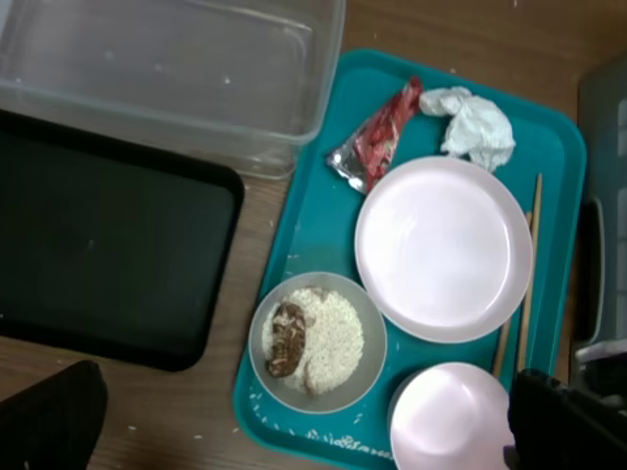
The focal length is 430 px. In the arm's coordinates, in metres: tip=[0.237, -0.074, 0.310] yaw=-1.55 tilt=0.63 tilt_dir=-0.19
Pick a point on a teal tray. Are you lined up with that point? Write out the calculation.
Teal tray: at (341, 439)
Going straight down, the gripper lands at: (259, 326)
Error right in the image: about 0.080 m
Error up in the image: about -0.107 m
Image right, in the arm's axes = (cos(yaw), sin(yaw)) = (cos(-1.55), sin(-1.55)) = (0.021, -1.000)
Image up, in the arm's axes = (-sin(yaw), cos(yaw)) = (1.000, 0.021)
Move = error right * image right + error up * image up = 0.080 * (0.021, -1.000) + (-0.107) * (1.000, 0.021) = (-0.105, -0.082) m
Target = tip + move = (0.237, -0.074) + (-0.105, -0.082) = (0.132, -0.156) m
Distance to move = sqrt((-0.105)^2 + (-0.082)^2) = 0.133 m
Lined up (within 0.02 m)? 0.133 >= 0.02, so no
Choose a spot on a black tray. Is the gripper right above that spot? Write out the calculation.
Black tray: at (63, 235)
Going straight down, the gripper lands at: (259, 326)
Error right in the image: about -0.183 m
Error up in the image: about 0.081 m
Image right, in the arm's axes = (cos(yaw), sin(yaw)) = (cos(-1.55), sin(-1.55)) = (0.021, -1.000)
Image up, in the arm's axes = (-sin(yaw), cos(yaw)) = (1.000, 0.021)
Move = error right * image right + error up * image up = -0.183 * (0.021, -1.000) + 0.081 * (1.000, 0.021) = (0.077, 0.185) m
Target = tip + move = (0.237, -0.074) + (0.077, 0.185) = (0.314, 0.111) m
Distance to move = sqrt(0.077^2 + 0.185^2) = 0.200 m
Lined up (within 0.02 m)? 0.200 >= 0.02, so no
